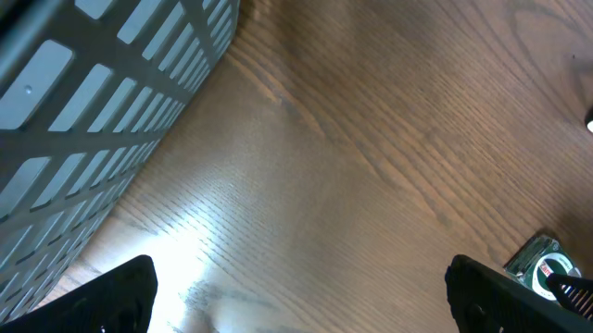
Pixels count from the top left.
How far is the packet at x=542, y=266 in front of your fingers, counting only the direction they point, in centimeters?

19.4 cm

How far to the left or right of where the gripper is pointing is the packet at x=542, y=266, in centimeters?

right by 28.8 cm

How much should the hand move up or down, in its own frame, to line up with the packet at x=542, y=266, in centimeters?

down by 18.9 cm

